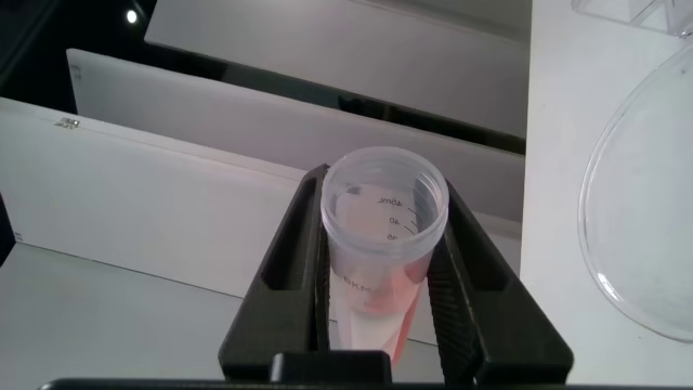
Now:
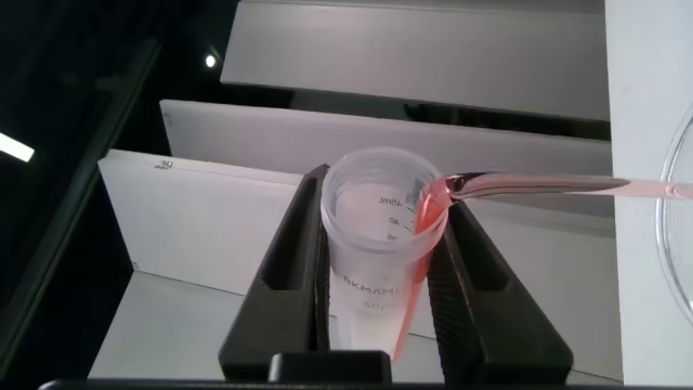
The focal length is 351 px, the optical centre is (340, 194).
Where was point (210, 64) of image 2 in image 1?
[131, 20]
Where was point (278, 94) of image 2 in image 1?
[210, 65]
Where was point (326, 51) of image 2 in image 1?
[267, 28]
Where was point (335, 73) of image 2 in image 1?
[274, 52]
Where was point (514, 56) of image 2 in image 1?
[445, 66]
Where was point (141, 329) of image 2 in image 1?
[20, 311]
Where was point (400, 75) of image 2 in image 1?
[339, 65]
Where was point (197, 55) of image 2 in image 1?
[116, 8]
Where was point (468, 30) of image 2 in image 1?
[407, 33]
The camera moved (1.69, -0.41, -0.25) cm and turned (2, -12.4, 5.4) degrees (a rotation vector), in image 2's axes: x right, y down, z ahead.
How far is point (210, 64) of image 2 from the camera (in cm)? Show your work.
In image 1: (131, 20)
Lens distortion: small
With the camera's turn undone = (131, 20) rotated by (-2, 12.4, -5.4) degrees = (213, 66)
Parallax in x = 213 - 210 = 3 px, too small to triangulate
Depth ≈ 224.3 cm
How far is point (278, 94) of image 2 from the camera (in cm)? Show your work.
In image 1: (210, 65)
Lens distortion: small
With the camera's turn undone = (210, 65) rotated by (-2, 12.4, -5.4) degrees = (282, 94)
Parallax in x = 282 - 278 = 4 px, too small to triangulate
Depth ≈ 155.6 cm
